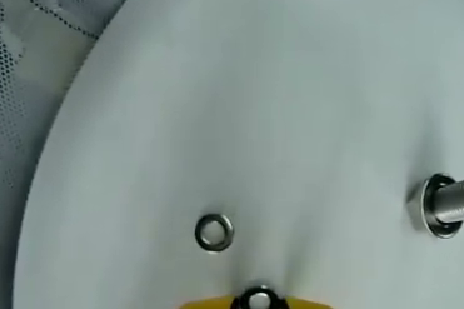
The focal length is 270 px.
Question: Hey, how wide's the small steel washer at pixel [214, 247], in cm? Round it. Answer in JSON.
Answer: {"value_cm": 2}

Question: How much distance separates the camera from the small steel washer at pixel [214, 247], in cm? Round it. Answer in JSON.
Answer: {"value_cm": 13}

